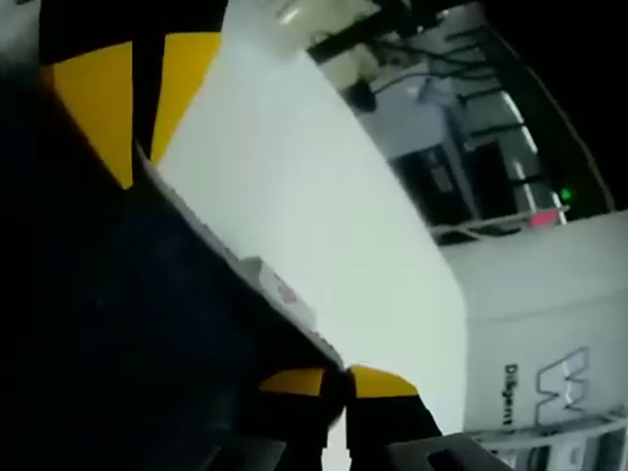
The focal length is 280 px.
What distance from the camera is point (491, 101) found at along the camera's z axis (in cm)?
319.0

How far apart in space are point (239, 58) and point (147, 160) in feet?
0.38

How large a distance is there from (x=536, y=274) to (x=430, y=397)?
218.9cm

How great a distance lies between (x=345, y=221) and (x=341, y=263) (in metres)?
0.04

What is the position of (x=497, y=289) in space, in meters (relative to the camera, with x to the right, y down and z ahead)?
(1.546, 0.458, 1.973)

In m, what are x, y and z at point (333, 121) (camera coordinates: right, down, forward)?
(0.019, -0.115, 0.266)

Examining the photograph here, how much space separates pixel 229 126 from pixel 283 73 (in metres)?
0.09

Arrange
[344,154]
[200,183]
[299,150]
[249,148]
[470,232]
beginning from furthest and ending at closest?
[470,232]
[344,154]
[299,150]
[249,148]
[200,183]

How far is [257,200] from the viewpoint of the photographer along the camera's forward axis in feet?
0.55

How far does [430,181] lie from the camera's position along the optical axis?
6.637 feet

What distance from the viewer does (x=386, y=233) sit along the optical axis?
0.32 metres

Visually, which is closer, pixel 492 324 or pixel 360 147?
pixel 360 147

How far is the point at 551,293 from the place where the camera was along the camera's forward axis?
5.346 feet

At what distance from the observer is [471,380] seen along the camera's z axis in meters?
1.80

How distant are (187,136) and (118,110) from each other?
57 millimetres

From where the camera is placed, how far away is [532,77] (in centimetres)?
274.9

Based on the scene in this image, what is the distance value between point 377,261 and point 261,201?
156 mm

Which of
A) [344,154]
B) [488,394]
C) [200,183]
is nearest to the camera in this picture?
[200,183]

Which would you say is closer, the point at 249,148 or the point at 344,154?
the point at 249,148

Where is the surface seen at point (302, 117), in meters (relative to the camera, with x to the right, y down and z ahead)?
(-0.011, -0.100, 0.222)

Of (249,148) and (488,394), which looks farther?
(488,394)

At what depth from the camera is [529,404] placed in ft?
4.50

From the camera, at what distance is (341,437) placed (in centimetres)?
17.5
